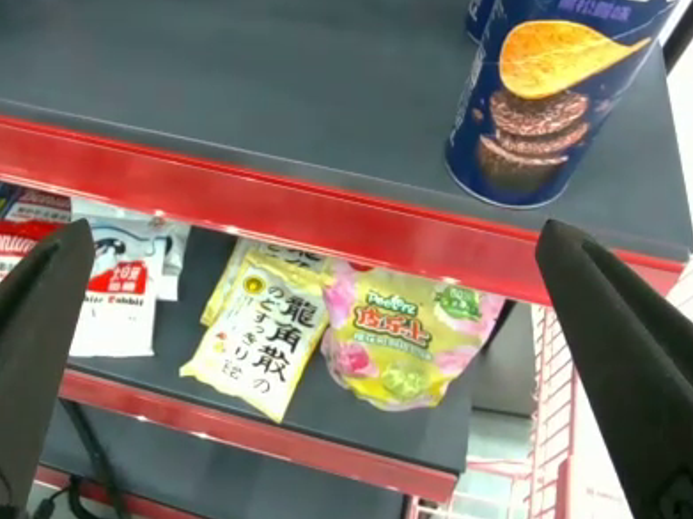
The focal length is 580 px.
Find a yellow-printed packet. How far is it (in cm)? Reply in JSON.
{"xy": [272, 321], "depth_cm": 70.8}
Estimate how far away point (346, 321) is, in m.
0.612
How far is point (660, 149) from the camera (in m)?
0.321
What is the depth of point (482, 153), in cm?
28.1
